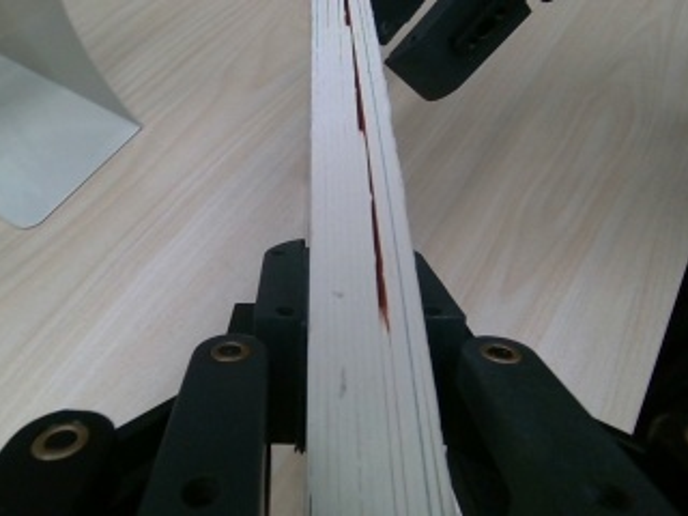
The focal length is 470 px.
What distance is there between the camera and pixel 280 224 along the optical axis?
230 mm

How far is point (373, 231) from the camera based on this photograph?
8.8 cm

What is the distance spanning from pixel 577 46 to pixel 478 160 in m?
0.128

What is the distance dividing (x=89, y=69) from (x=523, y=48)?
26.5 centimetres

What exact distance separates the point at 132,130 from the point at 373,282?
0.736 ft

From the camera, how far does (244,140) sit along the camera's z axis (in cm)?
25.5

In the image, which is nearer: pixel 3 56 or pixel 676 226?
pixel 676 226

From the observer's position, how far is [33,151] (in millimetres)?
239

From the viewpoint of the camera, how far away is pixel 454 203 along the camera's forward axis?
24.5 cm

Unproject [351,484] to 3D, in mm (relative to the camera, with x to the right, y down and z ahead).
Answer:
(1, 27, 56)

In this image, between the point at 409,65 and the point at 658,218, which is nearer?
the point at 409,65

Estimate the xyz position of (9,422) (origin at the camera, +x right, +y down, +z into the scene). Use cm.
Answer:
(-13.3, 6.6, 17.3)

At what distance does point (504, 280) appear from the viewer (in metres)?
0.226

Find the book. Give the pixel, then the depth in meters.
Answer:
(357, 267), 0.082 meters

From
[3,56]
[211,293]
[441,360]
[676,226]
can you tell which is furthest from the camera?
[3,56]

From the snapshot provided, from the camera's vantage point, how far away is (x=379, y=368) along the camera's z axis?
69mm

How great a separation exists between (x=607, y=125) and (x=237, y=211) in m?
0.217

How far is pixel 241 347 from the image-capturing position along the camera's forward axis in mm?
75
